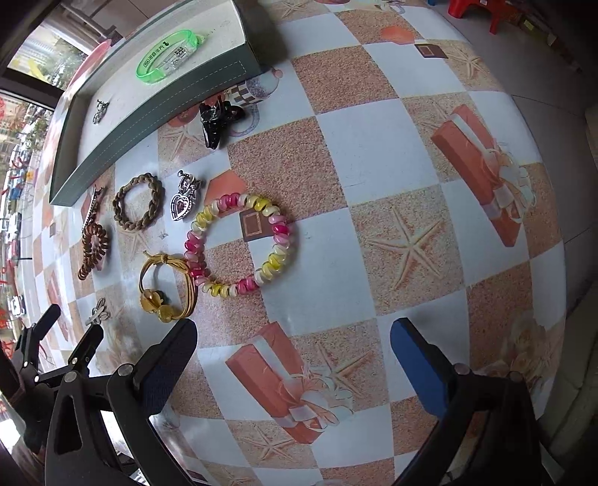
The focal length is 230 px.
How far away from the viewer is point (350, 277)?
0.13 m

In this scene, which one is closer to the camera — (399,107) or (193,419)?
(399,107)

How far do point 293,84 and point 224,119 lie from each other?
56 millimetres

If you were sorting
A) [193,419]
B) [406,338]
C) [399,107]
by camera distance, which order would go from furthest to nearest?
[193,419], [399,107], [406,338]

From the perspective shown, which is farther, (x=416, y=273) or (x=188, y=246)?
(x=188, y=246)

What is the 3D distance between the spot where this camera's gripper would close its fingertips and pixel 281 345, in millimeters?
23

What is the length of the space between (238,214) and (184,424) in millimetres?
197

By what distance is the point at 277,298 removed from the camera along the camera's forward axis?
0.14 m

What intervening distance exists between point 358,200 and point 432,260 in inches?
2.27

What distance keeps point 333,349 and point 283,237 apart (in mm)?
73

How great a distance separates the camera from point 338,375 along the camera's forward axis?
0.13 meters

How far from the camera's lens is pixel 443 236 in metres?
0.12

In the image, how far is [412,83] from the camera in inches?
4.53

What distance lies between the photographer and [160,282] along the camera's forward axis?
0.506 feet

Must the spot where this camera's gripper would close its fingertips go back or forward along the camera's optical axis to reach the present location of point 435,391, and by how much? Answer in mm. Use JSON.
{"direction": "back", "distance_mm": 70}

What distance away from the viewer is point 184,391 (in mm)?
153

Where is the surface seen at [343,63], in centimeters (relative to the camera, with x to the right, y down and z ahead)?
(3.8, -14.4, 12.5)

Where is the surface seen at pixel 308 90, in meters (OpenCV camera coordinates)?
(0.011, -0.116, 0.131)

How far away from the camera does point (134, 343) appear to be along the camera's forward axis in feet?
0.53

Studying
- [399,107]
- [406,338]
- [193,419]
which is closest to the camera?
[406,338]

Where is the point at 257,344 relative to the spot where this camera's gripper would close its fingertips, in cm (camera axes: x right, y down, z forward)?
(-2.4, 2.1, 1.0)

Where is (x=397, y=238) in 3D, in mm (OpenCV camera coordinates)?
(60, -10, 123)

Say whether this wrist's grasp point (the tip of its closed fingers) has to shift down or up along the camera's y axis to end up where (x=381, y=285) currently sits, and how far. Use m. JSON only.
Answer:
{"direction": "up", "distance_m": 0.019}

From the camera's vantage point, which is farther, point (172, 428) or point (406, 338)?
point (172, 428)

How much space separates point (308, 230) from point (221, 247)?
57 mm

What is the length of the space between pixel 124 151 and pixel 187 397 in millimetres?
233

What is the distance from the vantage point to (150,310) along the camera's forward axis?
0.15 meters
